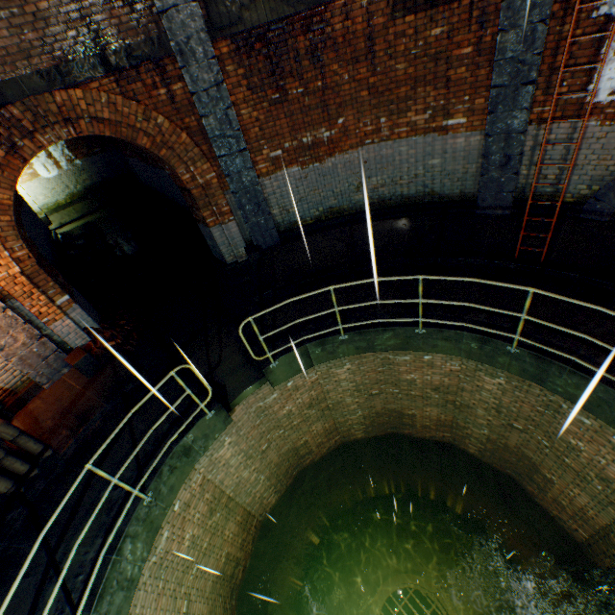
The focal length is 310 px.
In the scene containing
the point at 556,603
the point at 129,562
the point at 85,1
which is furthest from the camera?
the point at 556,603

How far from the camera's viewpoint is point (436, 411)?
7879 millimetres

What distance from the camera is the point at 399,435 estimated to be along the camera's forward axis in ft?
30.9

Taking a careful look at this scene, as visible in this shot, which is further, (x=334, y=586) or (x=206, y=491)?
(x=334, y=586)

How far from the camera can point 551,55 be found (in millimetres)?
4984

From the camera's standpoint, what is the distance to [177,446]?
198 inches

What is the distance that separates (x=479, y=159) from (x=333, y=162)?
10.1 feet

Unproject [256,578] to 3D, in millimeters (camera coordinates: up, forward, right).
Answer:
(-7276, 8242, -1378)

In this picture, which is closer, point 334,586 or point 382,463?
point 382,463

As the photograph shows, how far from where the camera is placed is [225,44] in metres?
5.62

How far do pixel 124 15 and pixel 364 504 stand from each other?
16071 mm

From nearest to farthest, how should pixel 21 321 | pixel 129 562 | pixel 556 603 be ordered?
pixel 129 562 < pixel 21 321 < pixel 556 603

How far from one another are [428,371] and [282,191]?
541cm

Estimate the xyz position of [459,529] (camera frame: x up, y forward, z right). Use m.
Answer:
(-8.45, 11.68, 5.79)

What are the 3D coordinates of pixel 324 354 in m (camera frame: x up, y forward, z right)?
(-0.95, 6.26, 0.34)

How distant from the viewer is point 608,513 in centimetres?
557

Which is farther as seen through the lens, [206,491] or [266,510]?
[266,510]

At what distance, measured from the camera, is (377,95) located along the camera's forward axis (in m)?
6.18

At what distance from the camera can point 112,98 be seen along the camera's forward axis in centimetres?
541

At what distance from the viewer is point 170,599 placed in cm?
531

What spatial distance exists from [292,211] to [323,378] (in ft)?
13.8

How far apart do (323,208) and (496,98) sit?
3.98 meters

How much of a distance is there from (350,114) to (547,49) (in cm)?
333
